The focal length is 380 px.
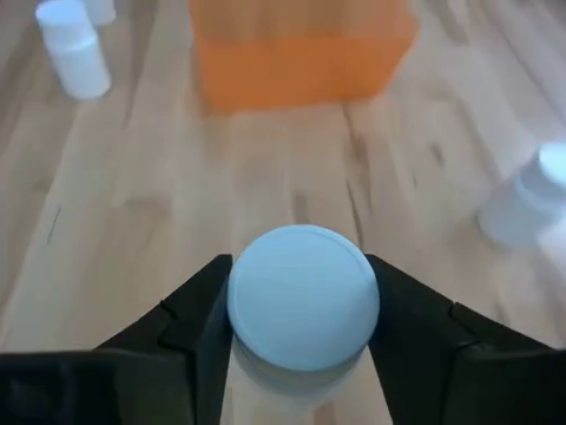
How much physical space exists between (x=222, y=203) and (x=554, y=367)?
0.809 ft

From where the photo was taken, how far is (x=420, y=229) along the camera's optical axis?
28.4 centimetres

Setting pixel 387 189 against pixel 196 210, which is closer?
pixel 196 210

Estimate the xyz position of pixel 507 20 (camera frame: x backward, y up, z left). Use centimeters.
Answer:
(-47.1, 23.2, -27.1)

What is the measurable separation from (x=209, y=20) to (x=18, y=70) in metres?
0.183

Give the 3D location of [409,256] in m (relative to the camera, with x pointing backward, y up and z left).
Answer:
(-0.270, -0.031, -0.087)

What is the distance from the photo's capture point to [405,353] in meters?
0.080

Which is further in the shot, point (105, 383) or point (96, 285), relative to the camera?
point (96, 285)

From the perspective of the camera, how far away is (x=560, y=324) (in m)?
0.253

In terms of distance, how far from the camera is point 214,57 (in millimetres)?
290

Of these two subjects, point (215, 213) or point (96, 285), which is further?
point (215, 213)

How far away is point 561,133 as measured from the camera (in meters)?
0.362

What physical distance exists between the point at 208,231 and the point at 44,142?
155 millimetres

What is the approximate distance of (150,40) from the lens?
38.2 cm

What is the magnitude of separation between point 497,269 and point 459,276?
30mm

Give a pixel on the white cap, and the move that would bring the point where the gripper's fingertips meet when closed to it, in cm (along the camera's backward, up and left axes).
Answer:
[304,293], offset (2.0, -0.1, 0.1)

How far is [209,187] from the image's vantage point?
286mm

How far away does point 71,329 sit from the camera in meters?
0.218
